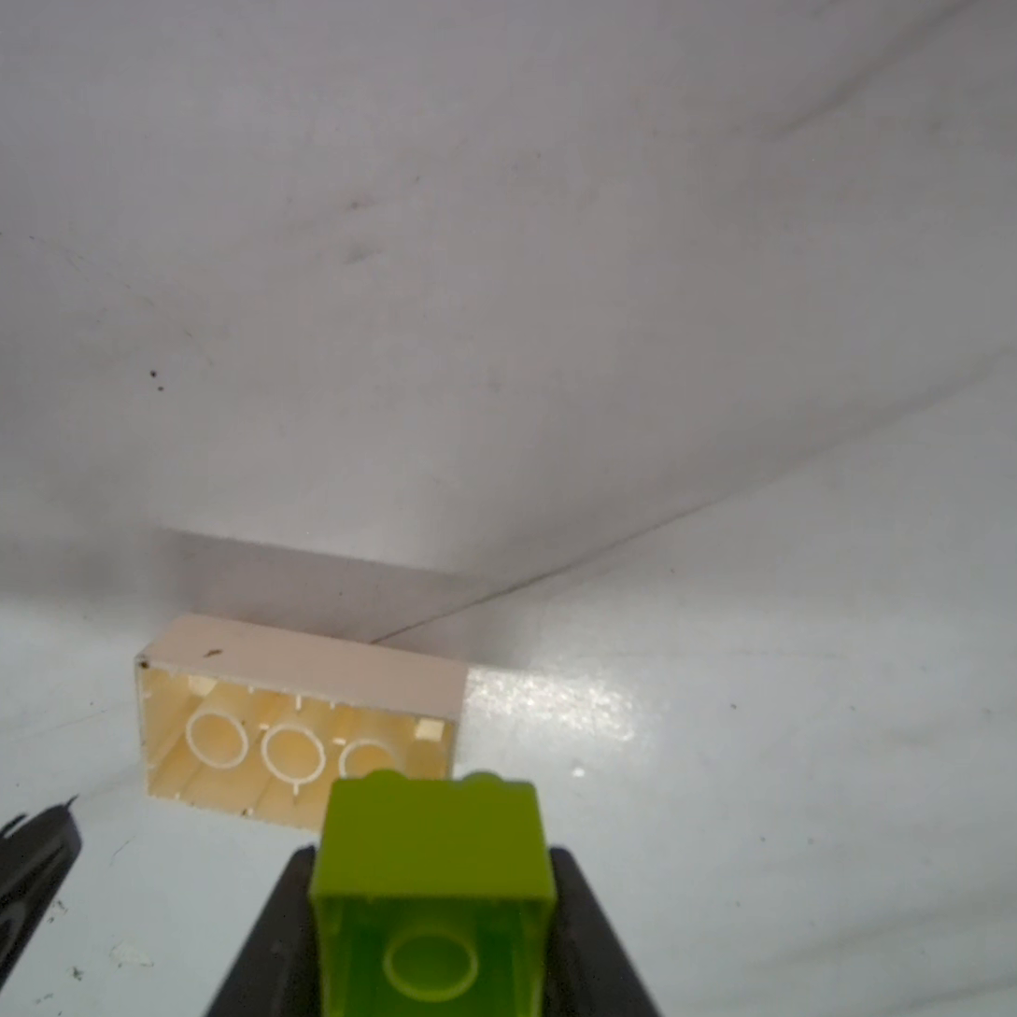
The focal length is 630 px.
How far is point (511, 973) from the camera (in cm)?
8.5
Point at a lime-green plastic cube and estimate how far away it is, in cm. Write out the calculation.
Location: (431, 881)
Endpoints: (315, 911), (550, 918)
Size in the image = sqrt((550 - 315)^2 + (918 - 911)^2) = 235 px
Actual size ≈ 3.1 cm
Depth = focal length * actual size / size in the image = 630 * 3.1 / 235 = 8.3 cm
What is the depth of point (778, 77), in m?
0.10
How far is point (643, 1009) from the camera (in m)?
0.06
